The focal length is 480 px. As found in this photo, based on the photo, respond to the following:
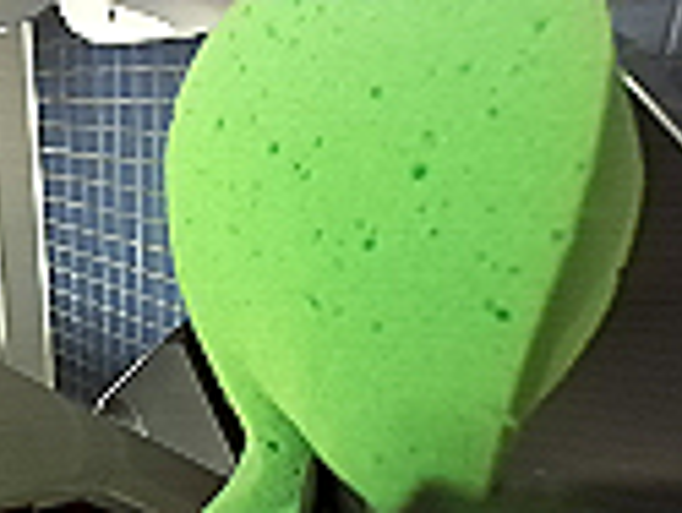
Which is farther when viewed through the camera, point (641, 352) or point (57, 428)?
point (641, 352)

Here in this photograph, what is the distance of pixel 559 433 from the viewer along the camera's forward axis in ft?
0.987

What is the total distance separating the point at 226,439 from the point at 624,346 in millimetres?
351

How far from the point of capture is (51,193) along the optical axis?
1.005 meters

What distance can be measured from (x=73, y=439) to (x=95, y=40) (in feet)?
2.788

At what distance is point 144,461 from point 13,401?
7.2cm

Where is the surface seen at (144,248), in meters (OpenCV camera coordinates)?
(-0.384, -0.016, 0.894)

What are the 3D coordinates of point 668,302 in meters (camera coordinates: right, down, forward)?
(0.172, 0.025, 0.274)

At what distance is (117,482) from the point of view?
22.3 cm

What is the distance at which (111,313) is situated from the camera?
975mm

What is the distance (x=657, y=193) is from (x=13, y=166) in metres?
1.143

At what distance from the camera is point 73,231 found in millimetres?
990

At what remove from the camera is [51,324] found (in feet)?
3.581

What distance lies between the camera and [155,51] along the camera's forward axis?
0.794 m

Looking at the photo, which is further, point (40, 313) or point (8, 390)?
point (40, 313)

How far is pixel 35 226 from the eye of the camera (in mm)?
1038

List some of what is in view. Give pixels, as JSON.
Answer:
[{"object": "sponge", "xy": [384, 248]}]

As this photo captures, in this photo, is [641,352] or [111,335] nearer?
[641,352]
